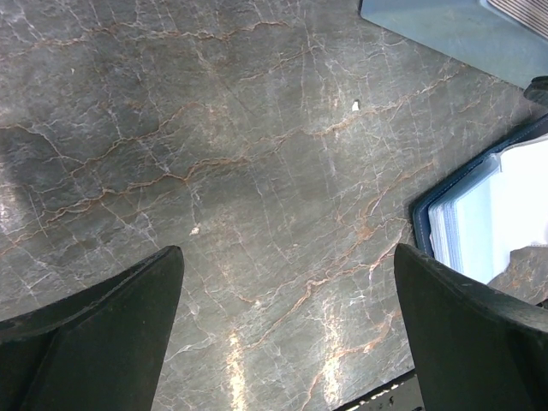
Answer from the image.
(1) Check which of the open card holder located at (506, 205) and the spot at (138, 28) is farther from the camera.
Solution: The open card holder located at (506, 205)
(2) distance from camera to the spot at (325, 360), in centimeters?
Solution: About 24.5 centimeters
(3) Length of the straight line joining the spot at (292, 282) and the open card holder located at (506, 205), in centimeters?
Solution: About 17.6 centimeters
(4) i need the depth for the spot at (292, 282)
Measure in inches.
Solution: About 8.4 inches
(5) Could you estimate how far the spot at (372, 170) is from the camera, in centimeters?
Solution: About 21.7 centimeters
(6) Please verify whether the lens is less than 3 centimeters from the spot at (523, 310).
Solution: Nope
